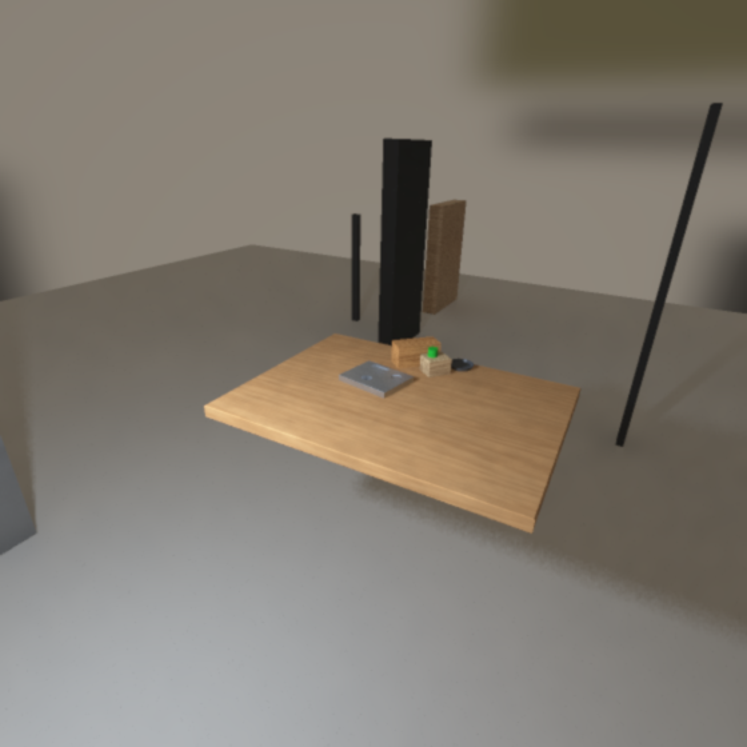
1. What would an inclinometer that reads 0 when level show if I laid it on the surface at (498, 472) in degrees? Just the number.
0
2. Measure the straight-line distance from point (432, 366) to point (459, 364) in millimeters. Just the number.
112
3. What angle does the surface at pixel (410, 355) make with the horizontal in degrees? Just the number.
90
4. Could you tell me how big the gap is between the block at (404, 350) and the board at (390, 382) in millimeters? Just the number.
34
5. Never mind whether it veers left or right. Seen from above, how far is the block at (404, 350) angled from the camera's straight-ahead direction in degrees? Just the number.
71
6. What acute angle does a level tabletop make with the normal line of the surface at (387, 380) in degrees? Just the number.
88
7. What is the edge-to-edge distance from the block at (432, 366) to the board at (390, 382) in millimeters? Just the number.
47
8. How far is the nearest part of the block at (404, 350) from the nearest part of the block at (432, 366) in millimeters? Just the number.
15
